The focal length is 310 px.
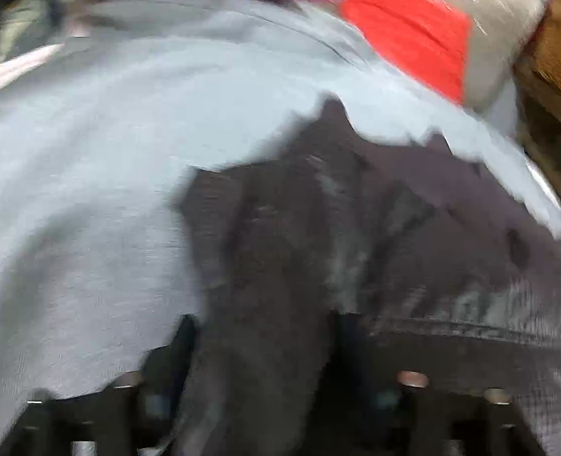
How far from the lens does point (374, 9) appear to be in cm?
61.1

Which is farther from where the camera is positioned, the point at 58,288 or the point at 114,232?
the point at 114,232

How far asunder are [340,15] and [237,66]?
1.628 ft

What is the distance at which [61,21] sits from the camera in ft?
0.98

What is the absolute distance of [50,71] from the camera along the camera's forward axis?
0.24 m

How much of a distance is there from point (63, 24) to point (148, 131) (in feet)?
1.19

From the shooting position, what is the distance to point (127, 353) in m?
0.10

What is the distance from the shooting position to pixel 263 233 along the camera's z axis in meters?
0.12

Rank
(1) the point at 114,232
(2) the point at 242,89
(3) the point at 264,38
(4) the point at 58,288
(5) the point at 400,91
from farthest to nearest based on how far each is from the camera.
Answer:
(5) the point at 400,91
(3) the point at 264,38
(2) the point at 242,89
(1) the point at 114,232
(4) the point at 58,288

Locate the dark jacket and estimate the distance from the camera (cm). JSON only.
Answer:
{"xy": [441, 249], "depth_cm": 14.2}

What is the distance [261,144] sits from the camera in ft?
0.74

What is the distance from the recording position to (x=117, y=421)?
0.06m

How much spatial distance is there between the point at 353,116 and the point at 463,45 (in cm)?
68.4

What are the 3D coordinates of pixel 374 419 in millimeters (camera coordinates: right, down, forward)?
(26, 50, 67)

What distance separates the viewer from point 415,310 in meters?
0.12

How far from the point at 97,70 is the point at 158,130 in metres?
0.15

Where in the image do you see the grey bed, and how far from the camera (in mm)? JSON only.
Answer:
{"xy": [42, 199], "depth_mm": 134}

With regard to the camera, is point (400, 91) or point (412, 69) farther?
point (412, 69)

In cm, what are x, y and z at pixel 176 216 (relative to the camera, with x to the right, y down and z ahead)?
(-5.5, -0.7, 15.8)
